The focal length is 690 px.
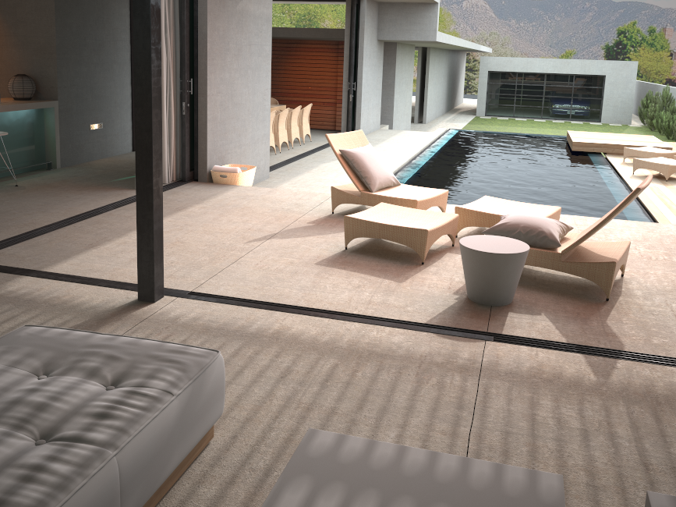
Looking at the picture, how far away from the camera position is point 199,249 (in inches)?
227

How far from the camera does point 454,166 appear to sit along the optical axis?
41.2 ft

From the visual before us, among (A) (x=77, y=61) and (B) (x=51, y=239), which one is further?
(A) (x=77, y=61)

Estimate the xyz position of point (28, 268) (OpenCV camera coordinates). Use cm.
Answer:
(-230, 11, 513)

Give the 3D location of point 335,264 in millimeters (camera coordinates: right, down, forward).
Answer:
(-19, 86, 5507)

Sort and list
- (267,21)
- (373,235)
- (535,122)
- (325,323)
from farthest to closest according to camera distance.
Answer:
(535,122)
(267,21)
(373,235)
(325,323)

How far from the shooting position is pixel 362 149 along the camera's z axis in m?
7.19

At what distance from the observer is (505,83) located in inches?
1240

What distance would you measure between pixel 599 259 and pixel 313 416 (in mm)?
2764

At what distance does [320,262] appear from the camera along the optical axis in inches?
219

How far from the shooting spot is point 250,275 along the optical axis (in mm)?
5168

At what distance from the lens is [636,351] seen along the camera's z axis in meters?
4.11

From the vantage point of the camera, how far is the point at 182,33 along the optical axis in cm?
801

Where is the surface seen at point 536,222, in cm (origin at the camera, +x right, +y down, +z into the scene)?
(150, -24, 523)

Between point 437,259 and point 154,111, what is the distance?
268 centimetres

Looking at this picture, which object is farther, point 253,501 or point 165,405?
point 253,501

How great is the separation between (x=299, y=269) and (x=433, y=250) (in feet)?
4.27

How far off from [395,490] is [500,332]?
217cm

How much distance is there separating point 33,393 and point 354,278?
9.73 ft

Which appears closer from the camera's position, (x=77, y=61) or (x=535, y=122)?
(x=77, y=61)

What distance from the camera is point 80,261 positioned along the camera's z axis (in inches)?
210

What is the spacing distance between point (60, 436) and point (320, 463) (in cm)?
85

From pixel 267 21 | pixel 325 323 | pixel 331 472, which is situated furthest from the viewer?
pixel 267 21
